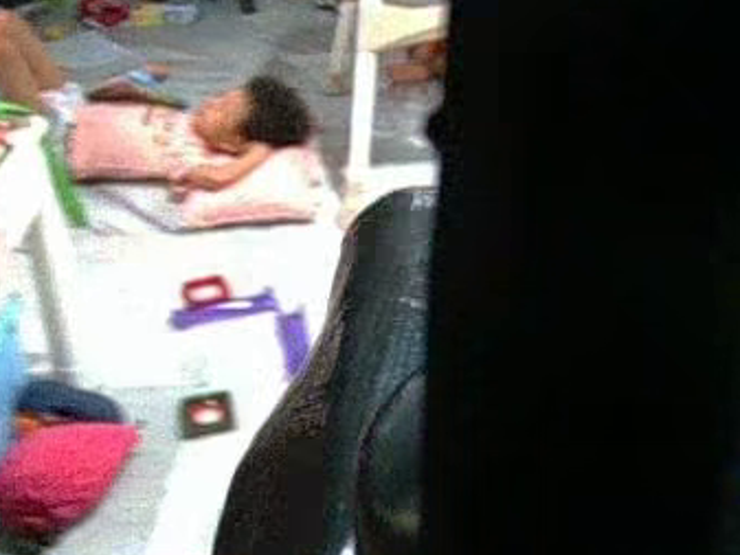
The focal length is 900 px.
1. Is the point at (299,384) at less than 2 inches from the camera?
no
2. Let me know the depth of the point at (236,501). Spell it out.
three inches
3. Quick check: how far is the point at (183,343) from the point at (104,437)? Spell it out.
ten inches
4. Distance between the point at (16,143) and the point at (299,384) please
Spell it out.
forty-two inches
